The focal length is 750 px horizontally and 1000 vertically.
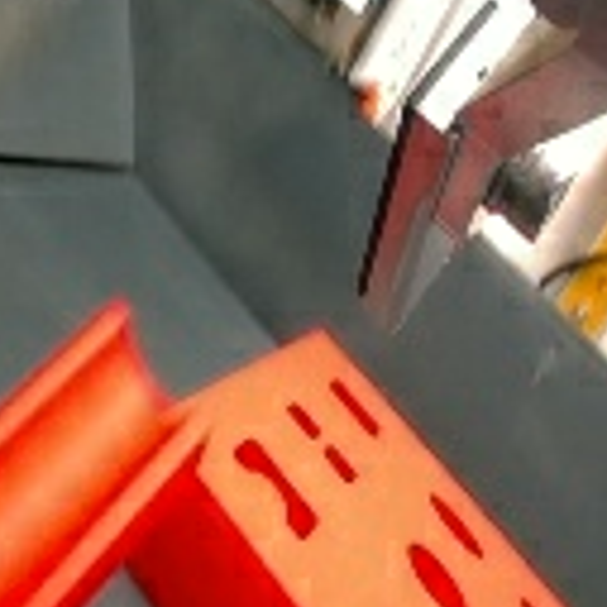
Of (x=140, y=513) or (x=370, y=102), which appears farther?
(x=370, y=102)

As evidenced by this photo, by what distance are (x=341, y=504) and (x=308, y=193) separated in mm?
263

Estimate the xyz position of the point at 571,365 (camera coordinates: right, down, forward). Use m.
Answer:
(0.182, 0.031, 0.555)

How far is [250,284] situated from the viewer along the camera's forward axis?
600mm

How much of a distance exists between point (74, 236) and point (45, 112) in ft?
0.273

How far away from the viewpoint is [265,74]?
60.5 cm

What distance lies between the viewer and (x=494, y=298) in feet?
1.858

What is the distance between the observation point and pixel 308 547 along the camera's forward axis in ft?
1.064

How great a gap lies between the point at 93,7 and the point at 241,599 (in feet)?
1.341

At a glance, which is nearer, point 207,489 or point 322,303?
point 207,489

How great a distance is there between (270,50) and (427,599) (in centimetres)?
36.0

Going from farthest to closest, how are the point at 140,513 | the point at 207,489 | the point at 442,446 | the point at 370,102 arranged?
the point at 370,102 > the point at 442,446 > the point at 207,489 > the point at 140,513

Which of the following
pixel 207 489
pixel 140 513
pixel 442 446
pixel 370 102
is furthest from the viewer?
pixel 370 102

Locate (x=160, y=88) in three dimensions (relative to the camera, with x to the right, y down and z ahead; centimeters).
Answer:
(-12.2, -13.8, 62.1)

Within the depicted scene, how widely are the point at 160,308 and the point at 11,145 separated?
12.9 centimetres

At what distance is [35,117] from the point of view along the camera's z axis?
49.7 centimetres

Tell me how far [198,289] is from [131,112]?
14.7 cm

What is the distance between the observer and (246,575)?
0.978 ft

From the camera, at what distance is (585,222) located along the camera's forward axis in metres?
0.630

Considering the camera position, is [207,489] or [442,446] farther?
[442,446]

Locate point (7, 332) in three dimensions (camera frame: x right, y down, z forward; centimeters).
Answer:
(-14.9, 1.1, 36.1)

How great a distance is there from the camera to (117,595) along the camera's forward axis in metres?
0.303

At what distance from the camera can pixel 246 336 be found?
1.843 feet
